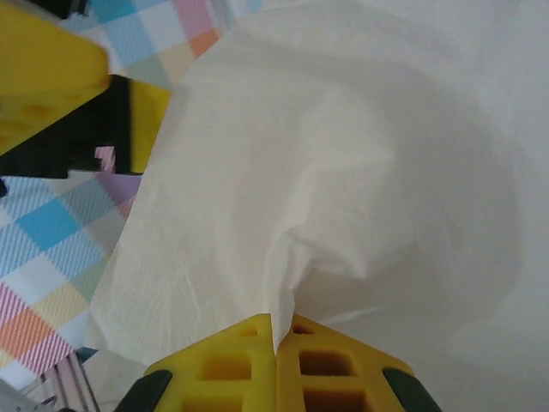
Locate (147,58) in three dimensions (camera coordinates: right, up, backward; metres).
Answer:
(-0.280, 0.337, -0.761)

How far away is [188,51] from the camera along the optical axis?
2.683ft

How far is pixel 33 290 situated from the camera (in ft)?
2.356

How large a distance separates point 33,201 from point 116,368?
1.286ft

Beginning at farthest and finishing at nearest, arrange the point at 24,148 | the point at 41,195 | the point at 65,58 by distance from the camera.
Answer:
1. the point at 41,195
2. the point at 24,148
3. the point at 65,58

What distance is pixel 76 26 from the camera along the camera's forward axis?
65.8 cm

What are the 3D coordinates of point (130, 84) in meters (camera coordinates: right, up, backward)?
(-0.087, 0.076, -0.208)

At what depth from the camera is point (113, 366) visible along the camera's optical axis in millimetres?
729

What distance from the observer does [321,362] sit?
0.212 feet

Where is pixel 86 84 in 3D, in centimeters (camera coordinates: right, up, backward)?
(-6.3, 4.2, -11.4)

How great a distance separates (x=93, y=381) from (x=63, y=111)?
2.552ft

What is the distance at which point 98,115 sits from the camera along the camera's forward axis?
210 millimetres

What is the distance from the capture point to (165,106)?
0.204 m

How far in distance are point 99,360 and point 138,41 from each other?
72.1 centimetres

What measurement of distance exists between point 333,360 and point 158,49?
853 millimetres

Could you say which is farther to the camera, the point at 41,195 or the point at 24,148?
the point at 41,195

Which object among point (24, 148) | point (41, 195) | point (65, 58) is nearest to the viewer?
point (65, 58)

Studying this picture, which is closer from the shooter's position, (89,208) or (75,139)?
(75,139)

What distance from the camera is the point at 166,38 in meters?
0.777

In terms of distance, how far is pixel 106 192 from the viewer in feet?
2.525

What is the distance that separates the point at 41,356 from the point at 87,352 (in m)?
0.093

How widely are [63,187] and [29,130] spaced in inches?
26.83
